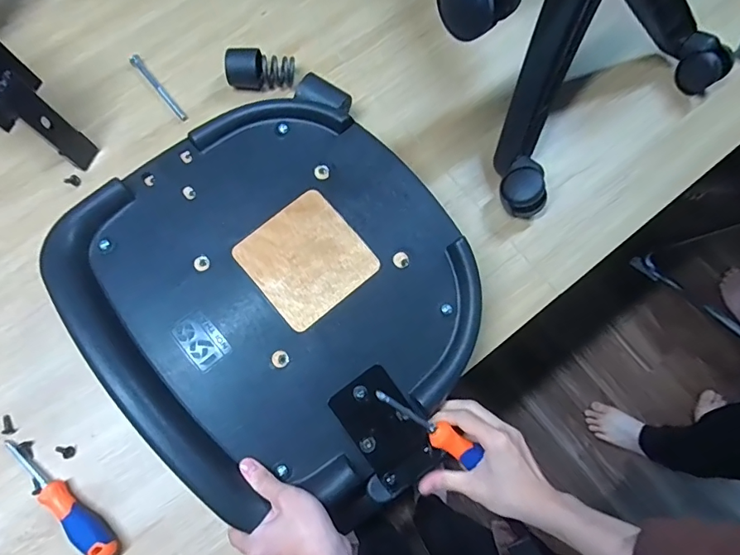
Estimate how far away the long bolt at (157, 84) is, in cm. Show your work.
Edges: (131, 55), (187, 119)
Real span ≈ 11.9 cm
Span in pixels = √((187 − 131)² + (119 − 55)²) = 85 px
Focal length ≈ 460 px
Distance = focal length × real span ÷ span in pixels = 460 × 11.9 ÷ 85 = 64.4 cm
